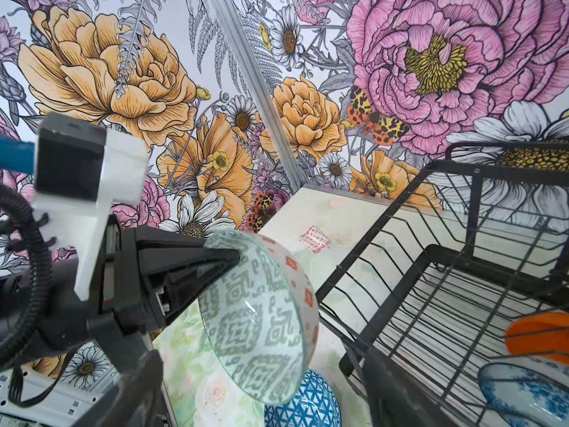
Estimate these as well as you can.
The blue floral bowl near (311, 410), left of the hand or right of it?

right

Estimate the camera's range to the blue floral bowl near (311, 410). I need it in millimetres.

375 mm

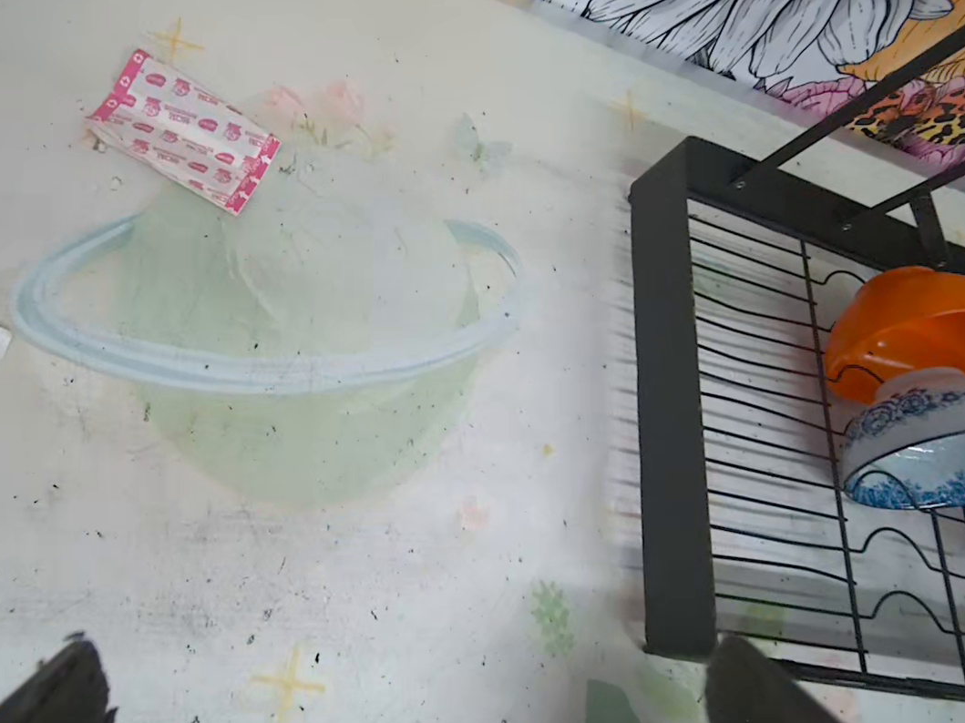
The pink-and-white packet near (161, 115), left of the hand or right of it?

left

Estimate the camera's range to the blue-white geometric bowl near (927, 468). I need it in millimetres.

391 mm

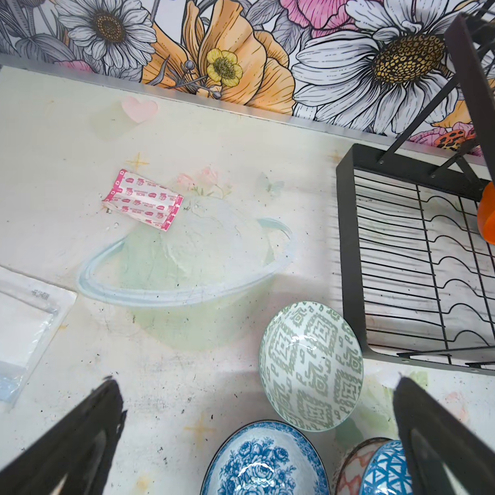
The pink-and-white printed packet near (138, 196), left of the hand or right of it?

left

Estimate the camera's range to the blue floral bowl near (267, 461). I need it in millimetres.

289 mm

